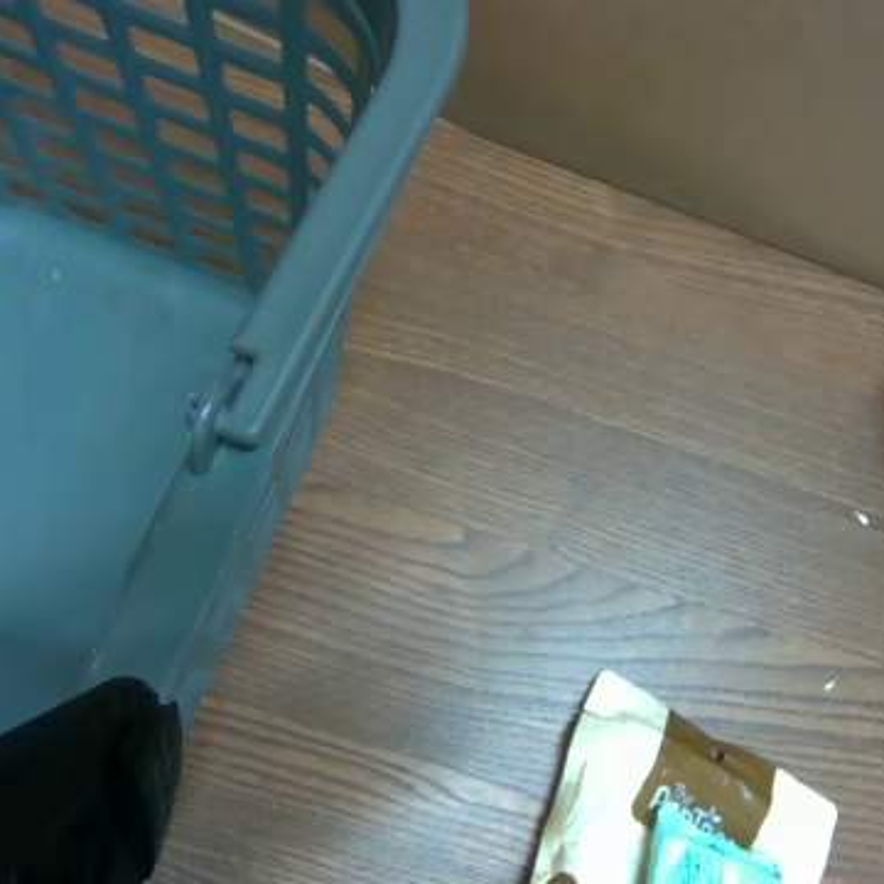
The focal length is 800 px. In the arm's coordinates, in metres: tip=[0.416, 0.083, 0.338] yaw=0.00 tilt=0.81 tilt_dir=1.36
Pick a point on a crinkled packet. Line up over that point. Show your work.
Crinkled packet: at (642, 762)
Going straight down, the gripper lands at: (405, 717)
Gap right in the image ≈ 0.122 m
Gap up in the image ≈ -0.022 m
Image right, in the arm's axes = (cos(yaw), sin(yaw)) = (cos(0.00), sin(0.00)) = (1.000, 0.000)
Image up, in the arm's axes = (-sin(yaw), cos(yaw)) = (0.000, 1.000)
Move = gap right × image right + gap up × image up = 0.122 × (1.000, 0.000) + (-0.022) × (0.000, 1.000) = (0.122, -0.022) m
Goal = tip + move = (0.416, 0.083) + (0.122, -0.022) = (0.538, 0.061) m
Distance to move = √(0.122² + (-0.022)²) = 0.124 m
Lined up before moving (within 0.02 m)? 0.124 ≥ 0.02, so no
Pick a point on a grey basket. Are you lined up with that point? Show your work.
Grey basket: at (82, 182)
Going straight down, the gripper lands at: (405, 717)
Gap right in the image ≈ -0.176 m
Gap up in the image ≈ 0.247 m
Image right, in the arm's axes = (cos(yaw), sin(yaw)) = (cos(0.00), sin(0.00)) = (1.000, 0.000)
Image up, in the arm's axes = (-sin(yaw), cos(yaw)) = (0.000, 1.000)
Move = gap right × image right + gap up × image up = -0.176 × (1.000, 0.000) + 0.247 × (0.000, 1.000) = (-0.176, 0.247) m
Goal = tip + move = (0.416, 0.083) + (-0.176, 0.247) = (0.240, 0.330) m
Distance to move = √((-0.176)² + 0.247²) = 0.303 m
Lined up (within 0.02 m)? 0.303 ≥ 0.02, so no
